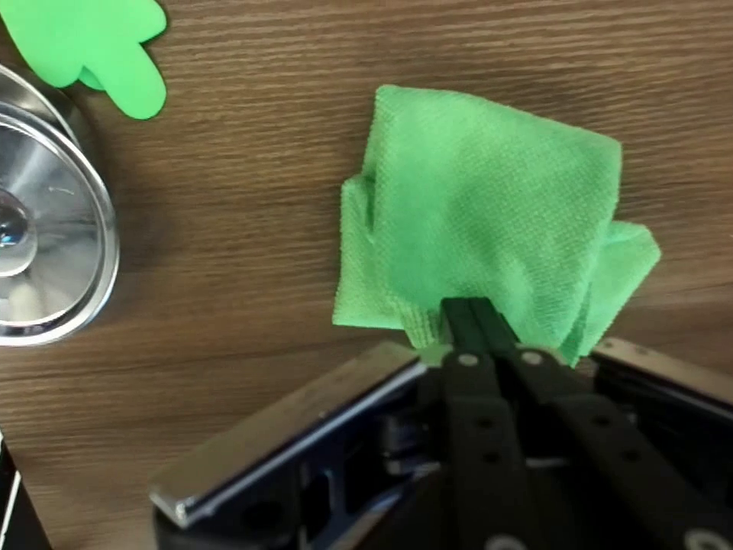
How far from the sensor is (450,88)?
0.228 m

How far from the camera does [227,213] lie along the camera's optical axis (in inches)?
10.01

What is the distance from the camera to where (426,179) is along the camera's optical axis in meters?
0.209

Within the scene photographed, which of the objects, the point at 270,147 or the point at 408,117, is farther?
the point at 270,147

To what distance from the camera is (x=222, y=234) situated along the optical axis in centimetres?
25.8

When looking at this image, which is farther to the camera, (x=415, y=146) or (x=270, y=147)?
(x=270, y=147)

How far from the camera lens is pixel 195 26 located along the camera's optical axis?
8.81 inches

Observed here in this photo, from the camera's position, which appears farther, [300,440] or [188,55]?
[188,55]

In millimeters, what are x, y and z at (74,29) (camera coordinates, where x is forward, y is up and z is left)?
(209, 90, 107)

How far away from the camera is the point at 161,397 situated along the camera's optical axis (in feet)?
0.969

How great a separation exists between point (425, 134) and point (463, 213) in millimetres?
33

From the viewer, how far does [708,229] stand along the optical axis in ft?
0.813

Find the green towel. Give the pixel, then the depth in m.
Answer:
(493, 198), 0.205 m

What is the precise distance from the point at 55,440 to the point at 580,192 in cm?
29.5

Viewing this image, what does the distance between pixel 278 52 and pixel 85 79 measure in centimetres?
7.7

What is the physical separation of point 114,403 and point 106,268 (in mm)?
103

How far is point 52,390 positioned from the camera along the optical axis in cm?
29.6

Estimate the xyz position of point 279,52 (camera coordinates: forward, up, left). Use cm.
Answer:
(22.6, 8.9, 3.5)
